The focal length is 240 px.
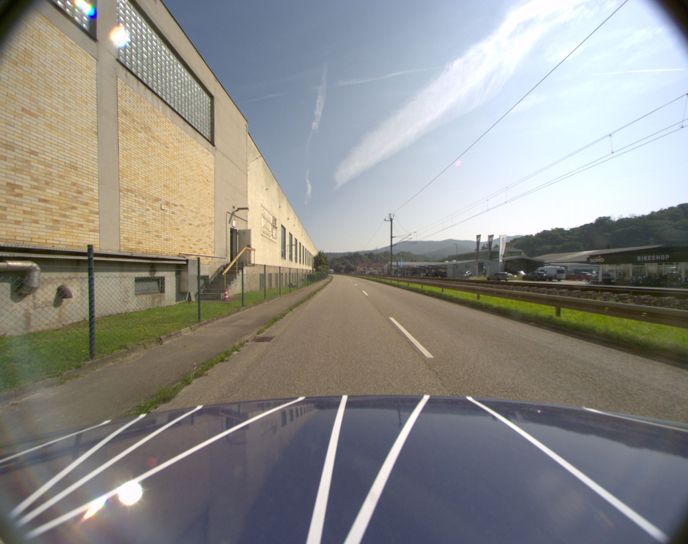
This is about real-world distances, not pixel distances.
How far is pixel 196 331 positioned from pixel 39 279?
10.8 feet

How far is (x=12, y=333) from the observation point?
4.90m

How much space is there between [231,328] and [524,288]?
16.2 metres

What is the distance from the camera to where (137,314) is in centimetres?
769

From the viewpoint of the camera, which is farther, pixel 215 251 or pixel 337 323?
pixel 215 251

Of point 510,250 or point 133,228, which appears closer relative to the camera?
point 133,228

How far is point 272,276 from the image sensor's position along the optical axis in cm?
2353

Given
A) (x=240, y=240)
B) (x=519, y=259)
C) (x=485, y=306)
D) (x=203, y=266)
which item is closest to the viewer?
(x=485, y=306)

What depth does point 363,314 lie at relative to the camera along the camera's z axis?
9.42 metres

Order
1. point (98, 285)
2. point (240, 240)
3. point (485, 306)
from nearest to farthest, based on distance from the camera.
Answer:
point (98, 285) → point (485, 306) → point (240, 240)

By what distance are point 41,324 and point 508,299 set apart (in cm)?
1297

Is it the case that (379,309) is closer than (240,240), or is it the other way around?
(379,309)

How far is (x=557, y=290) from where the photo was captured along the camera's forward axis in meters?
12.6

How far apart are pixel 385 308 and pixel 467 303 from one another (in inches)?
143

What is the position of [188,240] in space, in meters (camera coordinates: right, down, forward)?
(-6.52, -1.41, 10.05)

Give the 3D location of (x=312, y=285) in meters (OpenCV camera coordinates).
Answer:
(-3.90, 1.30, 28.20)

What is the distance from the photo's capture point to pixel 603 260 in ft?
108

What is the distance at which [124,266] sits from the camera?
6930 millimetres

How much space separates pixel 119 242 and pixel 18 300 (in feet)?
8.63

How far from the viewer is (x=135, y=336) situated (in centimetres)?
556

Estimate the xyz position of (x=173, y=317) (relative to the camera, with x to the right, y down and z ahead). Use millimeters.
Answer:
(-5373, 1344, 7552)

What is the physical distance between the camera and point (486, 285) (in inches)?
712

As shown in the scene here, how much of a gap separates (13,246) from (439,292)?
16656 millimetres
